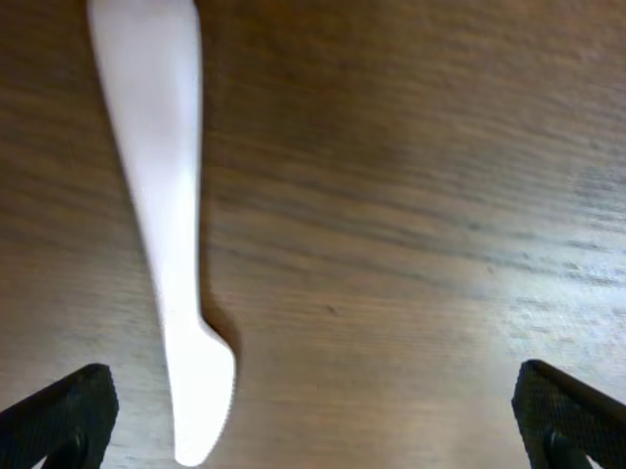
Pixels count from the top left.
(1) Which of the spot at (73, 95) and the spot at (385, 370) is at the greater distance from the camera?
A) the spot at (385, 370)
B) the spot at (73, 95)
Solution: A
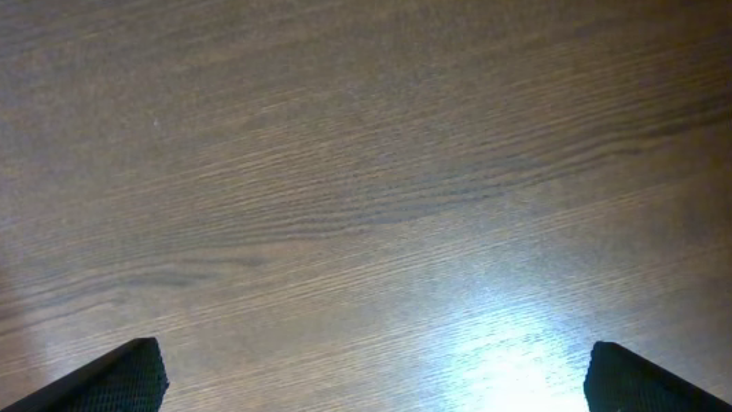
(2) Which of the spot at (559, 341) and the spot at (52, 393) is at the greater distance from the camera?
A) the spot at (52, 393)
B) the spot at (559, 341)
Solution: B
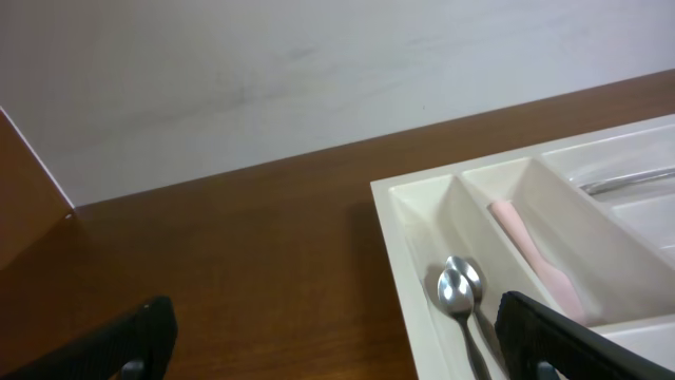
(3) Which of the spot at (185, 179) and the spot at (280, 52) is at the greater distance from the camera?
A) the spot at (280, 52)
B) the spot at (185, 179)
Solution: B
